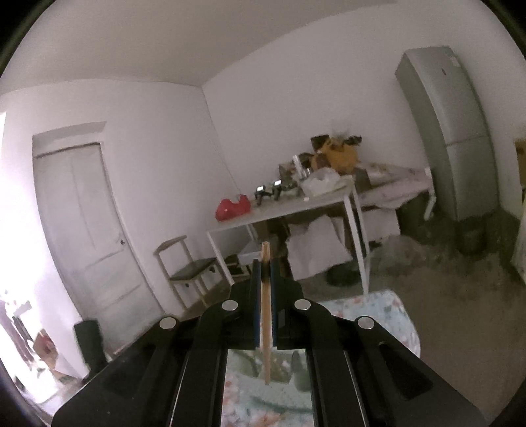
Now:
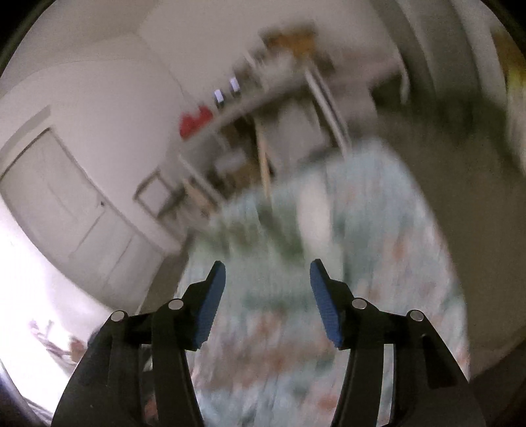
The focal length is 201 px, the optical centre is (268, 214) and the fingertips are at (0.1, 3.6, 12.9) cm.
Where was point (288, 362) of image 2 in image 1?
out of view
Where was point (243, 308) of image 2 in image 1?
[249, 406]
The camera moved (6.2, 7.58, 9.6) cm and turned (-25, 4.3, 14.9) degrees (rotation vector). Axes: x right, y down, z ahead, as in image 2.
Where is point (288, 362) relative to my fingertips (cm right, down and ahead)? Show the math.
In image 1: out of view, so can't triangulate
Depth by eye ≈ 21.9 cm
Right of the camera ≈ 2.7 cm
Down from the camera ≈ 20.3 cm
Offset = (right, down, depth) - fingertips = (2.7, 20.3, 21.9) - (0.1, 3.6, 12.9) = (2.6, 16.7, 9.0) cm
Is that point where the fingertips would close? no
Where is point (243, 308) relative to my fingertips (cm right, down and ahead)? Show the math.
In image 1: (249, 406)
Lens distortion: too large to triangulate
Depth by eye ≈ 32.5 cm
Right of the camera ≈ -4.4 cm
Down from the camera ≈ 16.5 cm
Offset = (right, down, depth) - fingertips = (-4.4, 16.5, 32.5) - (0.1, 3.6, 12.9) = (-4.5, 12.9, 19.6) cm
Is that point where the fingertips would close? no
